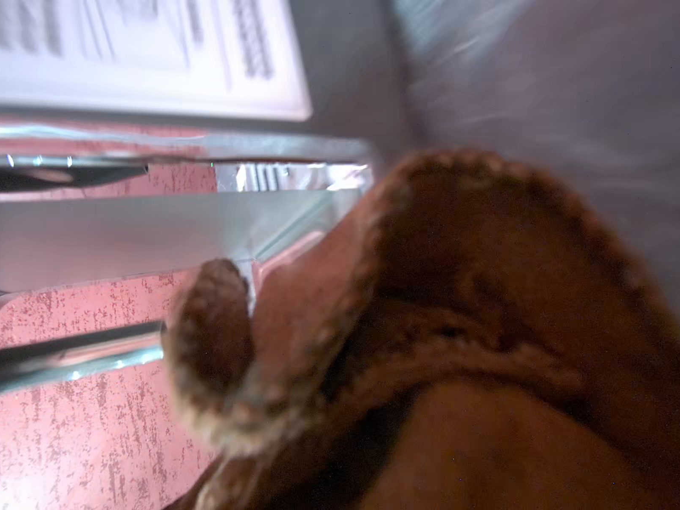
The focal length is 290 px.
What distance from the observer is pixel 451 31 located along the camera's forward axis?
92 millimetres

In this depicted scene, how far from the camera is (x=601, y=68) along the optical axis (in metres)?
0.066

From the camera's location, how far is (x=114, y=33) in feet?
0.202

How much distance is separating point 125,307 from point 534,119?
62.2 centimetres

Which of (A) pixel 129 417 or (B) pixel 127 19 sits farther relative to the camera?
(A) pixel 129 417

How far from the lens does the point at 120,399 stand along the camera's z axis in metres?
0.478

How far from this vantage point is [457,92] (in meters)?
0.093

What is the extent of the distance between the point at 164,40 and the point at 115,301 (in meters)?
0.574

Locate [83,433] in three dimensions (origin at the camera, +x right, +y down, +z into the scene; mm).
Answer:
(-417, 270, 449)

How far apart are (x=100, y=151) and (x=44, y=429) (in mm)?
615

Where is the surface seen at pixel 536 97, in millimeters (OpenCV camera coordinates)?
(52, -39, 77)

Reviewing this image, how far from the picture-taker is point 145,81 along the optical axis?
63 millimetres

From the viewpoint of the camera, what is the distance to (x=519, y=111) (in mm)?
81

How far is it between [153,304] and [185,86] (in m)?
0.566

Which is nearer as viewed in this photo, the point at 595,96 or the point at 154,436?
the point at 595,96

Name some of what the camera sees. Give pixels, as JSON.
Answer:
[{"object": "brown cloth", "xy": [476, 309]}]

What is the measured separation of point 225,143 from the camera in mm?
71

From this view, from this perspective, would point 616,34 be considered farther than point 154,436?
No
